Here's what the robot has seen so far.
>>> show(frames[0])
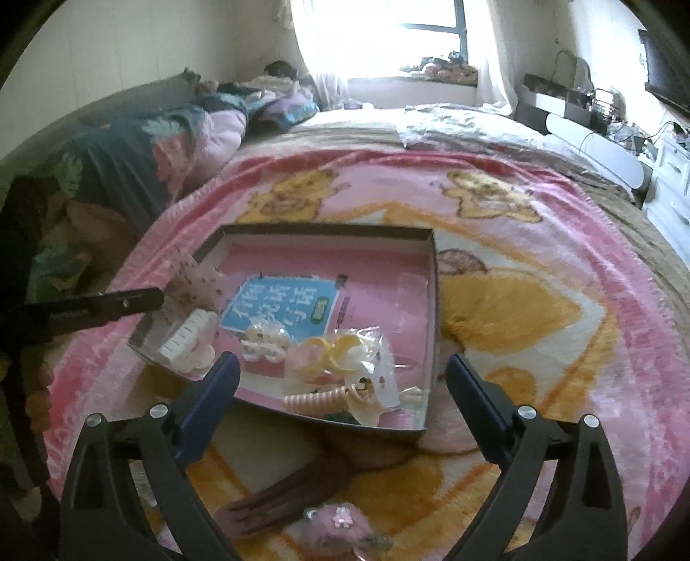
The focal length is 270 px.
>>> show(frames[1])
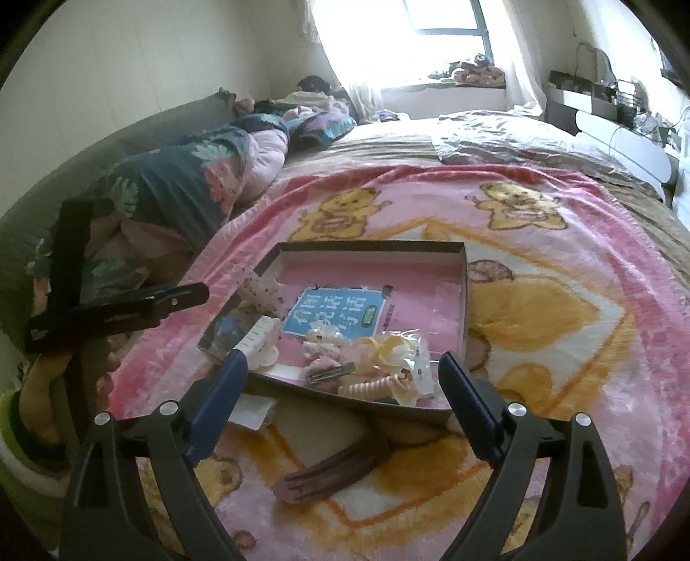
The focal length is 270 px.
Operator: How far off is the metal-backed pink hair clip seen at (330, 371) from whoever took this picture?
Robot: 23.8 cm
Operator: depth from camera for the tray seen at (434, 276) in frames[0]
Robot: 25.3 cm
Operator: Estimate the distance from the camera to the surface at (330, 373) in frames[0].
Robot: 19.5 cm
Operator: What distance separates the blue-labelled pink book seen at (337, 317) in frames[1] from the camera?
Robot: 32.4 cm
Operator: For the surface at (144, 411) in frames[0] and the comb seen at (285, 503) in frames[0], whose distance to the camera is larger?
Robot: the surface at (144, 411) in frames[0]
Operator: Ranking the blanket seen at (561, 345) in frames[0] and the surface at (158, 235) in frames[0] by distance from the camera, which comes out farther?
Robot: the surface at (158, 235) in frames[0]
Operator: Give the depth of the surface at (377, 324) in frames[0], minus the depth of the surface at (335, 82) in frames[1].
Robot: -185.5 cm
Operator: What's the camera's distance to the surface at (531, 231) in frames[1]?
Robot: 35.5 cm
